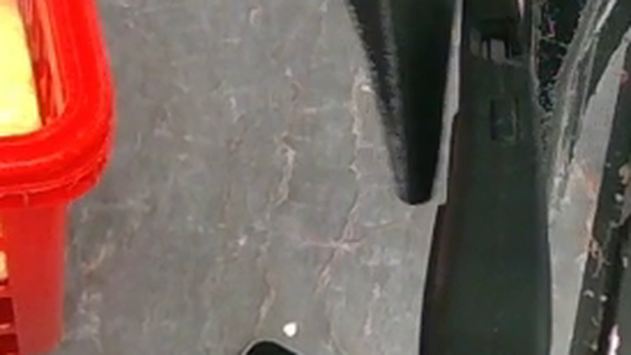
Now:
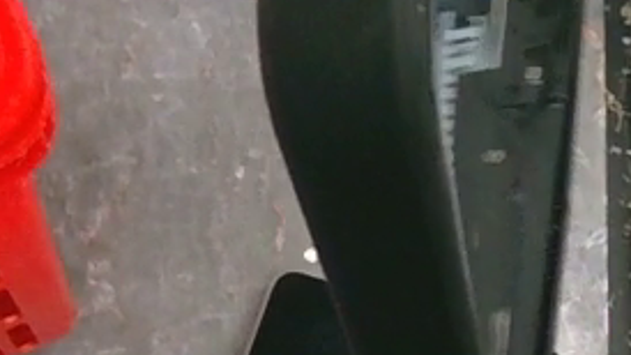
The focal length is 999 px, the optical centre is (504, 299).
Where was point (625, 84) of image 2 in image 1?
[610, 235]
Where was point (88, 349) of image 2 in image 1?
out of view
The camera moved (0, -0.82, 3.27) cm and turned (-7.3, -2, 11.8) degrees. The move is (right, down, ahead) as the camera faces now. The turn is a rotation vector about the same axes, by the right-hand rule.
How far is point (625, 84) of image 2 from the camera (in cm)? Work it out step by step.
Same point in image 1: (610, 235)
Lens distortion: small
With the camera's turn undone = (610, 235) rotated by (7.3, 2, -11.8) degrees = (618, 81)
Disparity in x = 618 - 625 = -7 px, too small to triangulate
Depth ≈ 55.6 cm
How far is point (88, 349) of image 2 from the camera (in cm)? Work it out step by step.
Same point in image 1: out of view, so can't triangulate
Depth ≈ 45.6 cm
